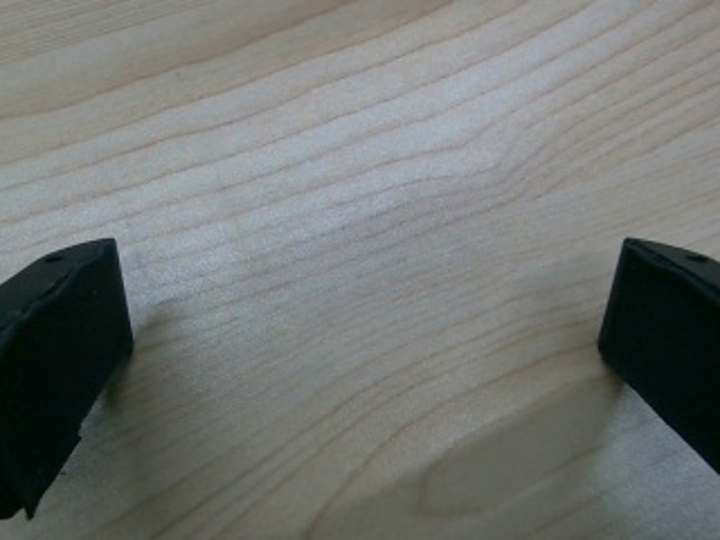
> Camera-to-spot at pixel 313,133 range (centimetres)? A rough figure will do. Spell it out.
Twelve centimetres
> How far is the spot at pixel 491,304 from me, looking through this camera (centimetres)? A rough figure will do. Spell it out.
Eleven centimetres
> The spot at pixel 529,30 and the spot at pixel 46,478: which of them is farther from the lens?
The spot at pixel 529,30
